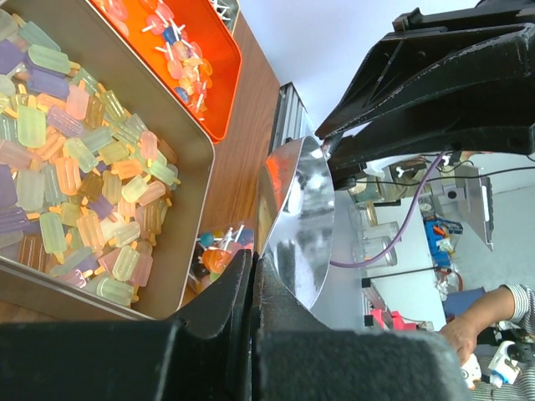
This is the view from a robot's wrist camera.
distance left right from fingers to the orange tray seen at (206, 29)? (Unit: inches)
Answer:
Should be 2.9 inches to the left.
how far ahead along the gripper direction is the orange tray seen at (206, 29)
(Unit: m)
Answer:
The orange tray seen at (206, 29) is 0.367 meters ahead.
